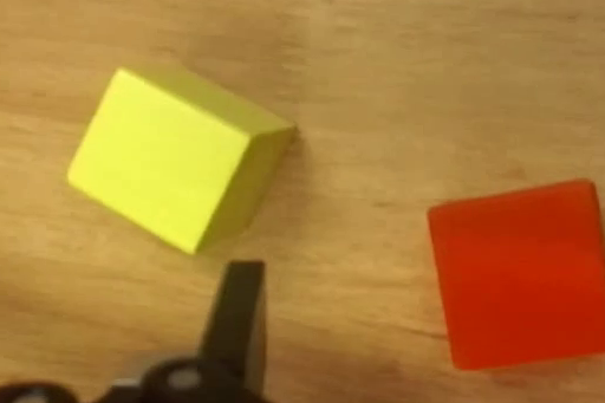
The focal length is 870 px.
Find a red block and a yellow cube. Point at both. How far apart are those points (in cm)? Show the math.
Red block: at (521, 249), depth ≈ 16.5 cm
Yellow cube: at (180, 151), depth ≈ 18.2 cm
Gap across the image ≈ 7.1 cm
Depth gap = 18.2 - 16.5 = 1.7 cm
Straight-line distance = √(gap across the image² + depth gap²) = √(7.1² + 1.7²) = 7.3 cm
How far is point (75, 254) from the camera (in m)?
0.22
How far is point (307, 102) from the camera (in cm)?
20.5
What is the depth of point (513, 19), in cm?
19.5
